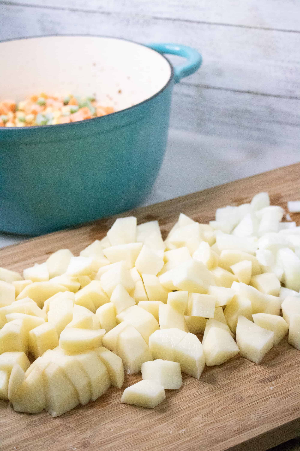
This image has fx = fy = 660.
For the peeled potato piece at (x=144, y=394), the width is 1.6 cm.
The span of the peeled potato piece at (x=144, y=394) along its longest direction is 2.5 cm.
For the diced potato cube at (x=253, y=340), the width is 2.3 cm.
For the cut potato chunk at (x=58, y=391), the width is 1.8 cm.
From the pot handle at (x=180, y=52) to the peeled potato piece at (x=144, y=394) it is 31.8 cm.
